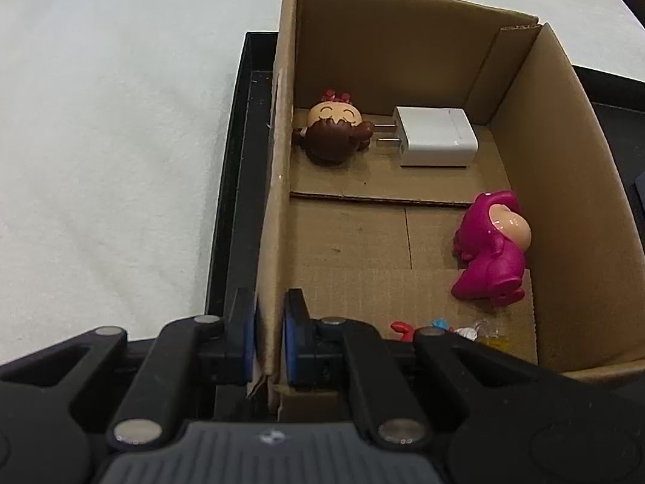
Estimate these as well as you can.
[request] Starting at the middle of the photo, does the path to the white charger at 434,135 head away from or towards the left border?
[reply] away from
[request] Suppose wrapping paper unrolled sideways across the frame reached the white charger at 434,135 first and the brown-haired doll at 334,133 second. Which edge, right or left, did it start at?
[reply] right
